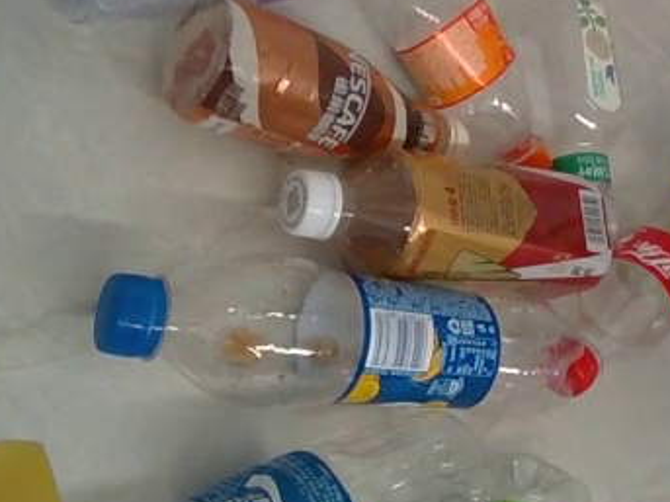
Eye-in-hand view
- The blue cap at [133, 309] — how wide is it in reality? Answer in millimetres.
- ~26 millimetres
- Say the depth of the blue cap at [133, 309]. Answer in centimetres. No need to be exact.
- ~27 centimetres
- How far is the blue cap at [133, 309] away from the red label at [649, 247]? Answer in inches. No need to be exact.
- ~12 inches
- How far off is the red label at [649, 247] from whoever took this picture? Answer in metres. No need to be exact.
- ~0.47 metres
